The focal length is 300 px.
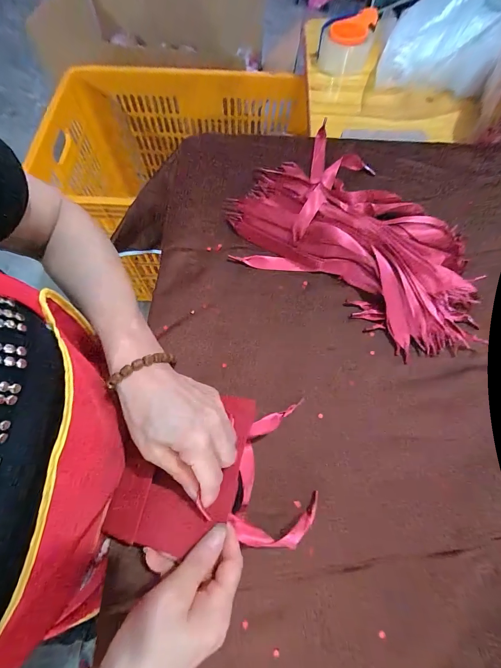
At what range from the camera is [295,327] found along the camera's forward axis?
1.236 feet

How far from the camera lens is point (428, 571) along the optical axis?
287 mm

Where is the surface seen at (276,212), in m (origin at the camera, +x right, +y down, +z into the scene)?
(0.034, -0.163, 0.408)

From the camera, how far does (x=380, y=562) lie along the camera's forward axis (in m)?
0.286

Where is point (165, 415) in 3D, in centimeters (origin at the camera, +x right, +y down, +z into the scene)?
(-6.5, 6.2, 23.2)

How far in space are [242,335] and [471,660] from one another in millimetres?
362

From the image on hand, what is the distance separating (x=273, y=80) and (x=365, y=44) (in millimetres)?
224

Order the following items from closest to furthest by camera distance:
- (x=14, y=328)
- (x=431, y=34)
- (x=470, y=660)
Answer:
(x=14, y=328) → (x=470, y=660) → (x=431, y=34)

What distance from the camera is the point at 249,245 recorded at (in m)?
0.418

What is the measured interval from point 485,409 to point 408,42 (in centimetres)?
71.9

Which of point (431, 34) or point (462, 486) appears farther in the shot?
point (431, 34)

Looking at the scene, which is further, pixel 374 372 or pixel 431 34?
pixel 431 34

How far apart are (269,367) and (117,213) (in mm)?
507

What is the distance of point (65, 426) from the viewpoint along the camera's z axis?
179 millimetres

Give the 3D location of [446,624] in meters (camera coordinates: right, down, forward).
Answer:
(0.176, 0.261, 0.273)

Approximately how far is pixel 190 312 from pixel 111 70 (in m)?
0.848

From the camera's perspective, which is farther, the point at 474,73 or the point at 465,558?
the point at 474,73

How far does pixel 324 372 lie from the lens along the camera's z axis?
1.163 feet

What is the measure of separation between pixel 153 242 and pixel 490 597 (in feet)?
2.447

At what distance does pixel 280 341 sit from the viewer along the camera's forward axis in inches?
14.51

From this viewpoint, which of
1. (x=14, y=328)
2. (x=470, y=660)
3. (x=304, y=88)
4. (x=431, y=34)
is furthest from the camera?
(x=304, y=88)

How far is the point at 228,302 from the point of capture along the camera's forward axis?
1.276 feet

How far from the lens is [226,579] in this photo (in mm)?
221
